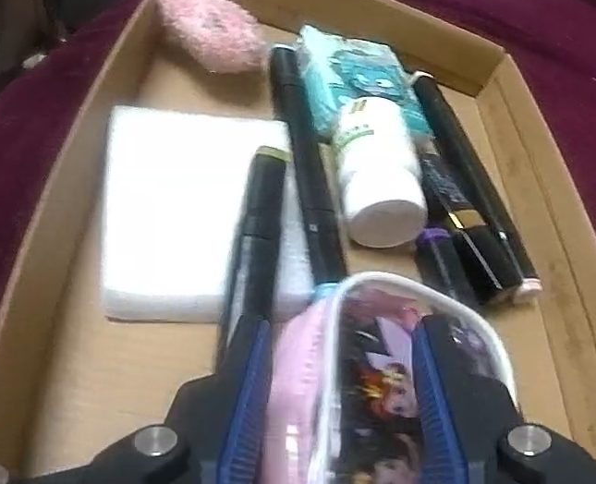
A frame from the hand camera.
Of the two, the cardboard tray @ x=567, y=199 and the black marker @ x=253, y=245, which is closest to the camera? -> The black marker is closest.
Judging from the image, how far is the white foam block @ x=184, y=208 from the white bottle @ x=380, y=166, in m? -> They're about 0.074 m apart.
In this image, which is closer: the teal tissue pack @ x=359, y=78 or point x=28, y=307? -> Point x=28, y=307.
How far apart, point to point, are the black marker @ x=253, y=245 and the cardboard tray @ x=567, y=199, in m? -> It comes to 0.158 m.
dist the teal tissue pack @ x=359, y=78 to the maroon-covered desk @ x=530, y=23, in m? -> 0.294 m
